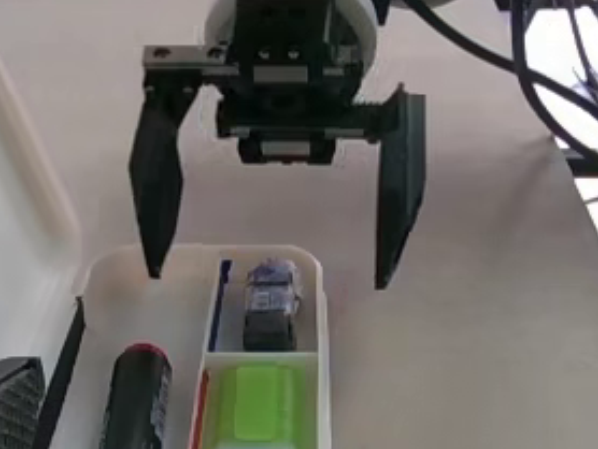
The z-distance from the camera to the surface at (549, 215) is 35.5 centimeters.
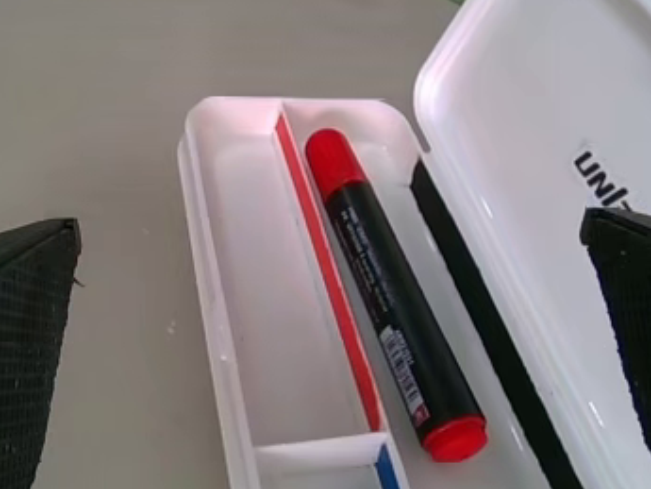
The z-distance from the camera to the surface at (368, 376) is 20.4 centimeters.
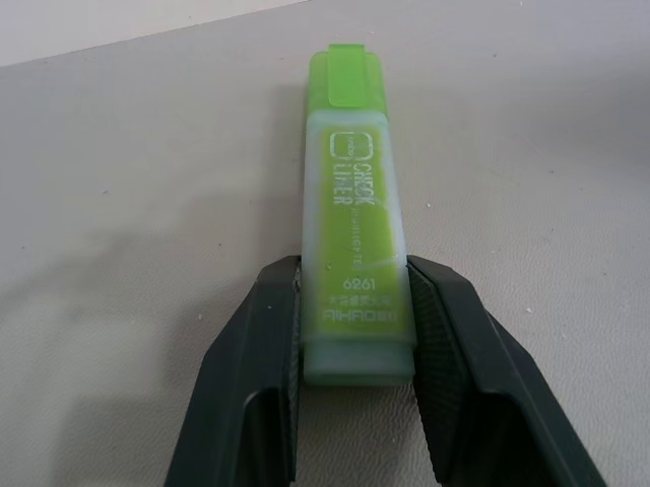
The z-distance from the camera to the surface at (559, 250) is 11.1 centimeters.
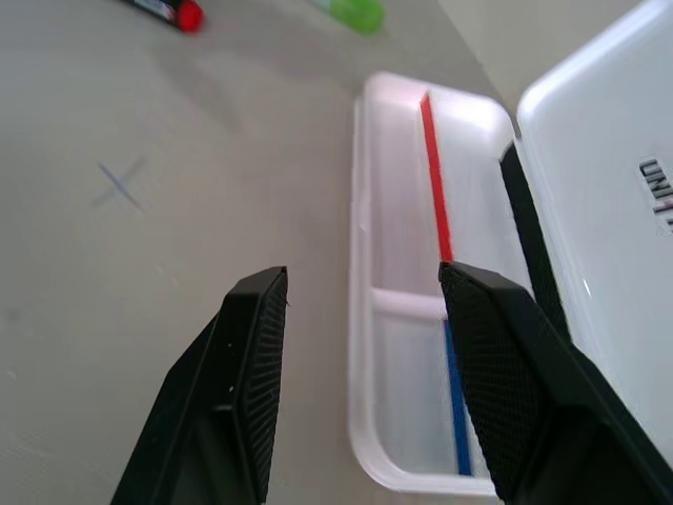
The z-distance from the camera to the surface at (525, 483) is 6.3 centimeters.
